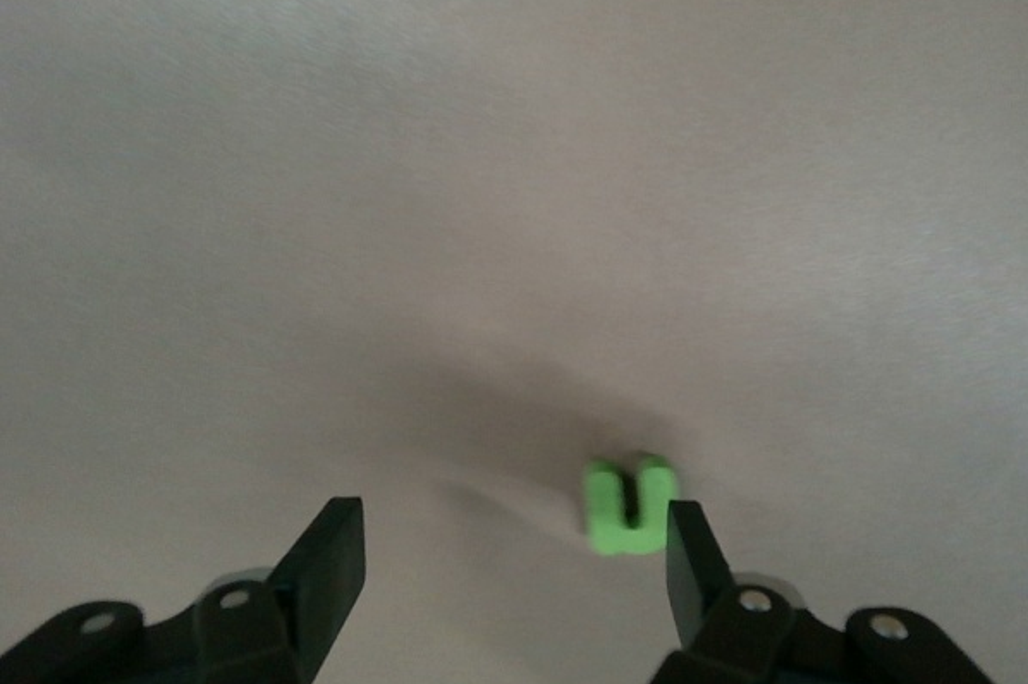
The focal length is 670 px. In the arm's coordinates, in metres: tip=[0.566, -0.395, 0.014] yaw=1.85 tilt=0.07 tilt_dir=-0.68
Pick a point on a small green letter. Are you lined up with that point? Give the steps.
Small green letter: at (631, 538)
Going straight down, the gripper lands at: (522, 512)
Offset right in the picture ≈ 0.029 m
Offset up in the picture ≈ -0.003 m
Picture right, in the arm's axes = (cos(yaw), sin(yaw)) = (cos(1.85), sin(1.85)) = (-0.276, 0.961)
Picture up, in the arm's axes = (-sin(yaw), cos(yaw)) = (-0.961, -0.276)
Move = offset right × picture right + offset up × picture up = 0.029 × (-0.276, 0.961) + (-0.003) × (-0.961, -0.276) = (-0.005, 0.029) m
New position = tip + move = (0.566, -0.395) + (-0.005, 0.029) = (0.561, -0.366) m
Length of the move = √((-0.005)² + 0.029²) = 0.029 m
Lined up (within 0.02 m)? 0.029 ≥ 0.02, so no
